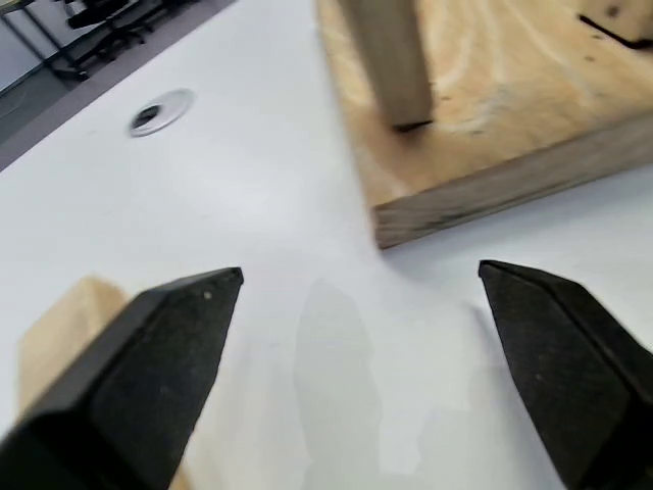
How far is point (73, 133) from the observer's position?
28.9cm

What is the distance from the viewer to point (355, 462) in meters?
0.099

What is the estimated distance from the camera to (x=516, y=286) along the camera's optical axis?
7.8cm

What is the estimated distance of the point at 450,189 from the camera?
11.6cm

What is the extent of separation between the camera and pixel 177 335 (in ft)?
0.213

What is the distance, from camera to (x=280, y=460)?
105mm

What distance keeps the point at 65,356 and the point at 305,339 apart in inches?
3.01

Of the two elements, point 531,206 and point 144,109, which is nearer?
point 531,206

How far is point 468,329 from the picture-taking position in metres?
0.111

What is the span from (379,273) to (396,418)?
0.055 m

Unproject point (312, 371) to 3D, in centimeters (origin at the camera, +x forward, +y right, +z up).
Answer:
(11.8, -1.0, -4.2)

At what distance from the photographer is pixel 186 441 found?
0.067 meters

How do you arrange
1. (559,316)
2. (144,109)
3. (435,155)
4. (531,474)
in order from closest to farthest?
(559,316) < (531,474) < (435,155) < (144,109)

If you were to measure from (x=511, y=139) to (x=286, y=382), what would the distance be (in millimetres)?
125

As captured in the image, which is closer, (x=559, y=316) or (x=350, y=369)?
(x=559, y=316)

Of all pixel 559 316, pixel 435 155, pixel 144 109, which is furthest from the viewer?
pixel 144 109

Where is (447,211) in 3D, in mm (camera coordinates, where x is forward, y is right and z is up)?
(125, 44, 20)

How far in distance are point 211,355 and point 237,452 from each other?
53 mm

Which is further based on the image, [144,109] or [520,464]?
[144,109]

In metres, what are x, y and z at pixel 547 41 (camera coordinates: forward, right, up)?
(0.138, 0.094, 0.099)

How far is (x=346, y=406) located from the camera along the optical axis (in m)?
0.109

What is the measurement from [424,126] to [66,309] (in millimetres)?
152

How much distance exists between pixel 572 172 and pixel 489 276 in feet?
0.221
